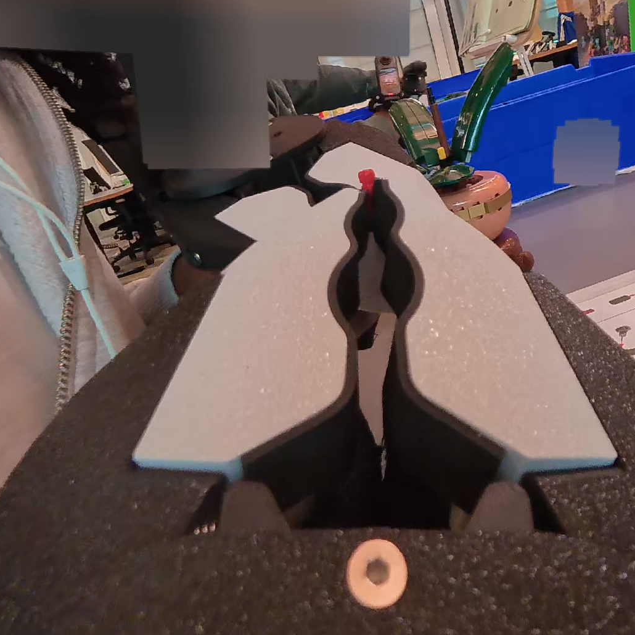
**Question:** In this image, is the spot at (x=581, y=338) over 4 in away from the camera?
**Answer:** No.

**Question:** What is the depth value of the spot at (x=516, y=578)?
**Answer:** Approx. 2.1 in.

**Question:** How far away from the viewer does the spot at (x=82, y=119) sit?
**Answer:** Approx. 9.7 in.

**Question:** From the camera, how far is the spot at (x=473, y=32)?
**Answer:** Approx. 44.3 in.

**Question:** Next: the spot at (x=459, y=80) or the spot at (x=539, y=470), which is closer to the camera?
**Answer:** The spot at (x=539, y=470).

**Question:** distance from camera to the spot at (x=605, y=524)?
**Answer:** Approx. 2.3 in.

